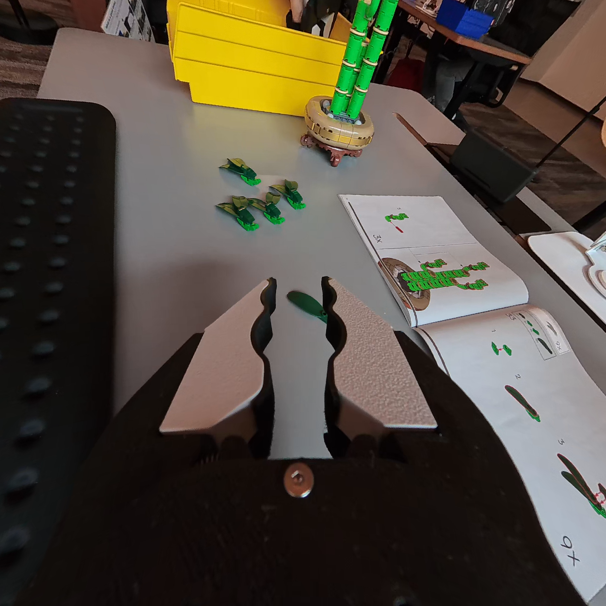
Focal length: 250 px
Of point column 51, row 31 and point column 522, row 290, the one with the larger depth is point column 51, row 31.
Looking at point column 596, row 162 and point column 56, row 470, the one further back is point column 596, row 162.
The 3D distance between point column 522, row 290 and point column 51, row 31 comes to 302.8 centimetres.
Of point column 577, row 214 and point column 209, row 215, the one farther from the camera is point column 577, row 214.
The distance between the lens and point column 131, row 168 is 27.0 centimetres.
